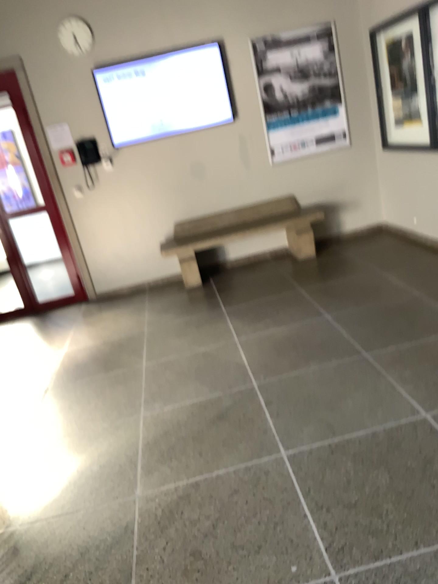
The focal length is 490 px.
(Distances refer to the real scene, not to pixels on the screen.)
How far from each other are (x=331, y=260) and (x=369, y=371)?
220 centimetres

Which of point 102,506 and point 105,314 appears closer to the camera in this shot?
point 102,506

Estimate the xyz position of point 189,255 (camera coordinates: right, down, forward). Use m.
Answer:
(-0.31, -0.35, 4.93)

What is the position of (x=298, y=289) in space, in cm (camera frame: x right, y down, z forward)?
(67, 0, 419)

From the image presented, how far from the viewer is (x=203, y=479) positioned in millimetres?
2203

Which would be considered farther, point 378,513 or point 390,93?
point 390,93

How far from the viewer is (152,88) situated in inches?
188

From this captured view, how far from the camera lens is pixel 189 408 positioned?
109 inches

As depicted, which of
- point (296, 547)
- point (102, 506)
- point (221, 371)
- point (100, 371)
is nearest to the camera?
point (296, 547)

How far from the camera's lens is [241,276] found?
4.91 m

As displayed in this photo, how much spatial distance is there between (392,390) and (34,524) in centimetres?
182

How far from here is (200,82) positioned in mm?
4852

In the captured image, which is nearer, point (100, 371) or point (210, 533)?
point (210, 533)

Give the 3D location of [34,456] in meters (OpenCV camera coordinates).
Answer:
(-1.01, 0.90, 2.67)

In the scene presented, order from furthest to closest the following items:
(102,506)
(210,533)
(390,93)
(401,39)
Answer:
(390,93), (401,39), (102,506), (210,533)

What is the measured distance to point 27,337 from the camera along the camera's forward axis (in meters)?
4.63

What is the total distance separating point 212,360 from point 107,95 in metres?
2.95

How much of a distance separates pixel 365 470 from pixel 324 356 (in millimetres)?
1030

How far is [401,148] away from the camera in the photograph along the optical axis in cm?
457

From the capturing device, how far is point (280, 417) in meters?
2.50

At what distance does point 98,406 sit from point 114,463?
2.08ft

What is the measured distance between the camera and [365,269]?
4312 mm

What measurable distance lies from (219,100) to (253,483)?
3.96 m
